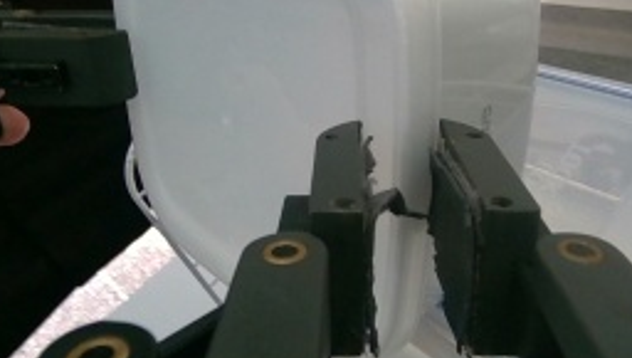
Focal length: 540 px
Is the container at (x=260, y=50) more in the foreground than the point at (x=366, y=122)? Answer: Nope.
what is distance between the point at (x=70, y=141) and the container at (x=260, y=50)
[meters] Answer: About 1.217m.
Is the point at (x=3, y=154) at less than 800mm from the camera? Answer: Nope.
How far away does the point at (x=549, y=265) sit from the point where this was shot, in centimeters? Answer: About 6.5cm.
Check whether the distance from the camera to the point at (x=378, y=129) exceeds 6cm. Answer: Yep.
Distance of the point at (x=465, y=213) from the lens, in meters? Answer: About 0.077m.
